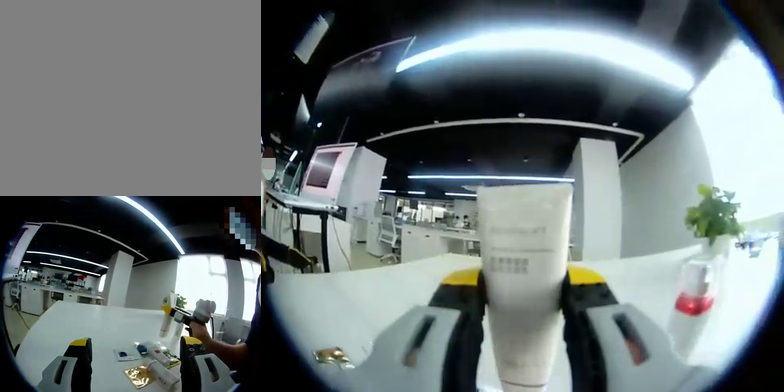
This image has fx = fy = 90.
more distant: the point at (x=69, y=265) or the small white sachet @ (x=122, y=353) = point at (x=69, y=265)
more distant: the white table @ (x=81, y=322) or the point at (x=99, y=283) = point at (x=99, y=283)
more distant: the point at (x=162, y=325) or the point at (x=60, y=298) = point at (x=60, y=298)
more distant: the point at (x=86, y=323) or the point at (x=97, y=318) = point at (x=97, y=318)
camera range to the point at (x=145, y=283) (centimeters) = 334.0
